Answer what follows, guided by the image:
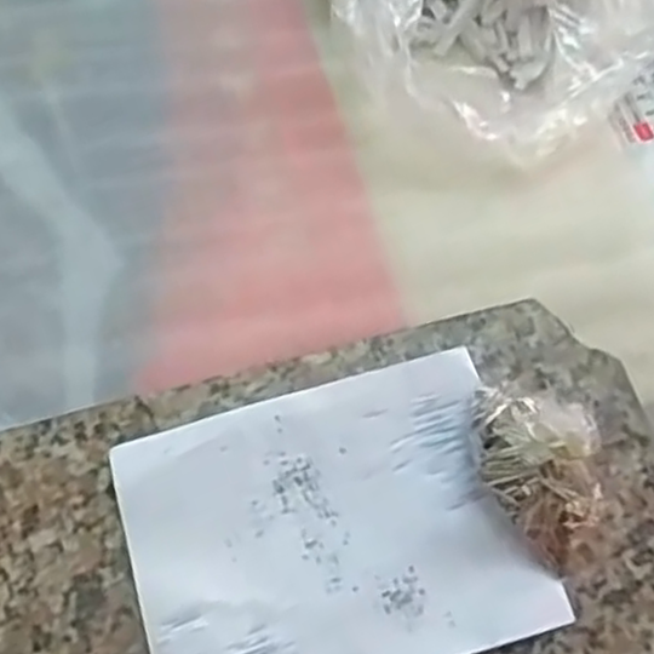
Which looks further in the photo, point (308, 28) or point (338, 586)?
point (308, 28)

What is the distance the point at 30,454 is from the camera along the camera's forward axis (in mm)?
302

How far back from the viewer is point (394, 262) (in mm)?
364

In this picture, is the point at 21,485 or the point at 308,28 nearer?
the point at 21,485

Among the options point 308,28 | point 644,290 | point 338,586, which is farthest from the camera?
point 308,28

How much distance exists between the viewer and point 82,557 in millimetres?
292

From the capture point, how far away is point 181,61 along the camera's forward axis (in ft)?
1.309

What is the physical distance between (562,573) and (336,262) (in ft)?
0.451

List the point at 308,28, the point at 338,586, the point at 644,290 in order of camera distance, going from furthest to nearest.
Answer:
the point at 308,28 > the point at 644,290 > the point at 338,586

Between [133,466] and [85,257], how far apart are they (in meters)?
0.100

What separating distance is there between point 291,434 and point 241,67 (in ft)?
0.594

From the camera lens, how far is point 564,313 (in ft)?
1.189

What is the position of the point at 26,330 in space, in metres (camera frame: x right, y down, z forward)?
(-0.118, 0.001, 0.349)

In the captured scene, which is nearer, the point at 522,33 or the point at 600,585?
the point at 600,585

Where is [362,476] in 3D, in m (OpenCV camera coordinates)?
(0.011, 0.049, 0.304)

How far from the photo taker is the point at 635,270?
369 mm

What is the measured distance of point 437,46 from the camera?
408 mm

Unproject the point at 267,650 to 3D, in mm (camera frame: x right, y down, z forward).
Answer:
(-19, 97, 283)

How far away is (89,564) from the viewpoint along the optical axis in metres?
0.291

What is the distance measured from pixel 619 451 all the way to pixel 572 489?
0.034 metres

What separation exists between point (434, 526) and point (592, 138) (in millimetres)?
184

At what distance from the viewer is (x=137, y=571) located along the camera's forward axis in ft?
0.952

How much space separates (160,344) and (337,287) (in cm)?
7.1
